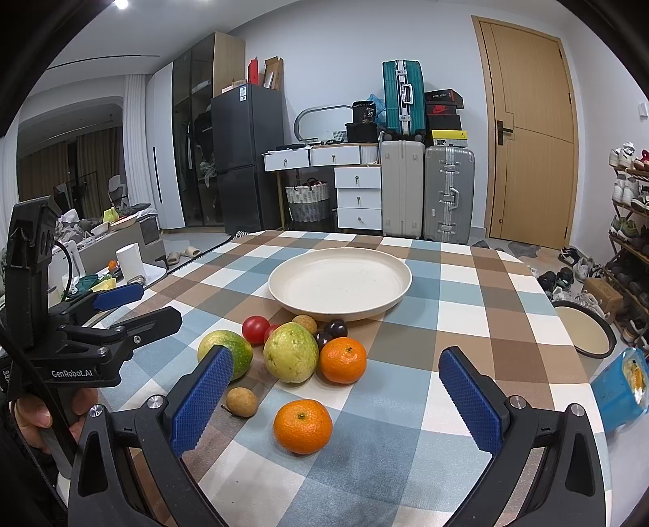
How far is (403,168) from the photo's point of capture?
166.4cm

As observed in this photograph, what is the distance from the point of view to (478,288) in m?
0.341

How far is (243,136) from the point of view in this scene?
78.95 inches

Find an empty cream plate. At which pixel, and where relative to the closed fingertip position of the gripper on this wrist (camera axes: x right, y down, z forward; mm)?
[339,282], offset (4, -33, 245)

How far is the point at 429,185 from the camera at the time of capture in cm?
164.3

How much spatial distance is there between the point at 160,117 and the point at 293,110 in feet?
7.177

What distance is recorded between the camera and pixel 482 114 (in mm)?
1666

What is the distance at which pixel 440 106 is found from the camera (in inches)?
58.84

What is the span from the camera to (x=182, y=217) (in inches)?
118.81

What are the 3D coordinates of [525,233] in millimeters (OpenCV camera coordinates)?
(1950, -491, 1997)

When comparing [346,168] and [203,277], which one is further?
[346,168]

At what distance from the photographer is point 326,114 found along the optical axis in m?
2.148

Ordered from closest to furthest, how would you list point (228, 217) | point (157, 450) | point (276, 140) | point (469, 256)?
point (157, 450), point (469, 256), point (276, 140), point (228, 217)

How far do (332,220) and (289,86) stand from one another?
171.1 centimetres

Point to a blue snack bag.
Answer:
[620, 389]

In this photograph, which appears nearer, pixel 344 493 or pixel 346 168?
pixel 344 493

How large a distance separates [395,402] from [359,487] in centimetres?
8.0

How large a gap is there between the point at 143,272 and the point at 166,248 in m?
2.414

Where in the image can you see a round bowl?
(584, 330)

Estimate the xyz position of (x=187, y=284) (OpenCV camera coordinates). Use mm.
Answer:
(-277, 7, 404)
